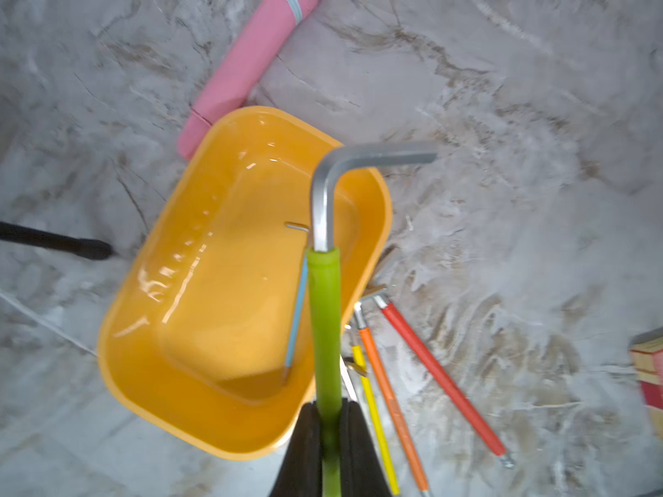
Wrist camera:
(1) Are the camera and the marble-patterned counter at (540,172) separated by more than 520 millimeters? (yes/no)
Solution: no
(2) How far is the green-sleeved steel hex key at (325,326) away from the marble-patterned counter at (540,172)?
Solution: 341 millimeters
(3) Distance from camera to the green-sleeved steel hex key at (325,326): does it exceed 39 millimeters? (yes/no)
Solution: yes
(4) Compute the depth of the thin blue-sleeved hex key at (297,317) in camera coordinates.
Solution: 273 millimeters
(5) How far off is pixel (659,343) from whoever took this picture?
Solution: 288 millimeters
